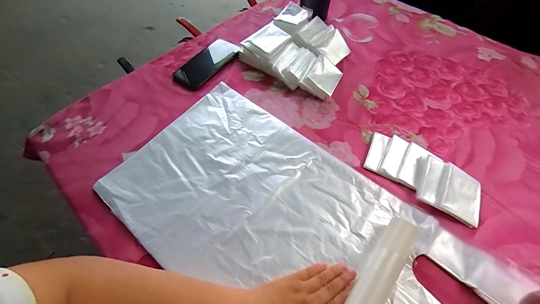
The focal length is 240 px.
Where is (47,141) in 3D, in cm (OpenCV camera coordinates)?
(-41.3, -1.9, 44.5)

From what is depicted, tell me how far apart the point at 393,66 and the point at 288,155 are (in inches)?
13.49

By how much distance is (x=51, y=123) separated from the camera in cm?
45.7

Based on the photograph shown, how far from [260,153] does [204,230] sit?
0.514 ft

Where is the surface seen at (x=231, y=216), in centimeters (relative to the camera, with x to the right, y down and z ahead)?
(-6.0, 10.1, 37.3)

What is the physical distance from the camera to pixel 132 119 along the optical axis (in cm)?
46.5

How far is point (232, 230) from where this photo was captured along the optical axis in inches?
14.24

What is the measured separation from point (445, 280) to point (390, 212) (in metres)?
0.109

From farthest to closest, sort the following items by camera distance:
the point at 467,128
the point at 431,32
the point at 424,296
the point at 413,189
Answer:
the point at 431,32 > the point at 467,128 > the point at 413,189 > the point at 424,296

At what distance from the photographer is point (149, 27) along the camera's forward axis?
1.501m

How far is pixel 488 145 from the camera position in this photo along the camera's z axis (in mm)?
449

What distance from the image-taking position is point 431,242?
35.1 cm

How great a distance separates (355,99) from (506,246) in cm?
33.8

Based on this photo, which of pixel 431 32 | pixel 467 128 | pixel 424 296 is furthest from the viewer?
pixel 431 32

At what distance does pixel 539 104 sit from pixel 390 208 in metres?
0.431

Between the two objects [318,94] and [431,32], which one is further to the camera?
[431,32]

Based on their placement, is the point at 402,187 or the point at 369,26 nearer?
the point at 402,187

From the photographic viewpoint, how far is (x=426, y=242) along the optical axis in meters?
0.350

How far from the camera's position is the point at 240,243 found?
0.352 meters

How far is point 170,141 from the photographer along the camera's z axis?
0.438 metres

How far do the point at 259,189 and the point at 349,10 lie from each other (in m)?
0.581

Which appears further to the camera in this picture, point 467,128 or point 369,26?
point 369,26

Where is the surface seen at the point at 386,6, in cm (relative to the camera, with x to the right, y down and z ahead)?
(32.8, -40.8, 67.1)
